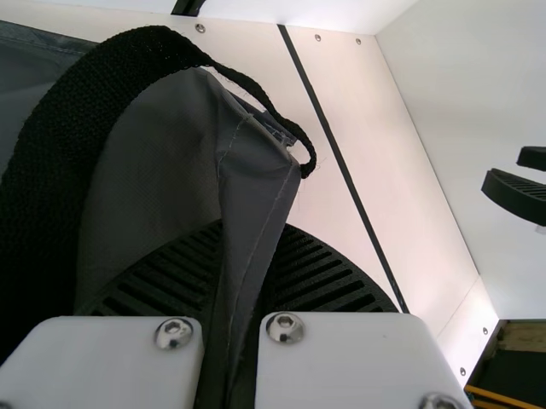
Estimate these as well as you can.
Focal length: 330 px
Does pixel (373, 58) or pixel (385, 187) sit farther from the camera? pixel (373, 58)
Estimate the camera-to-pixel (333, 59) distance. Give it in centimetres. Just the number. 61.8
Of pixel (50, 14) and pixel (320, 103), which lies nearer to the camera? pixel (50, 14)
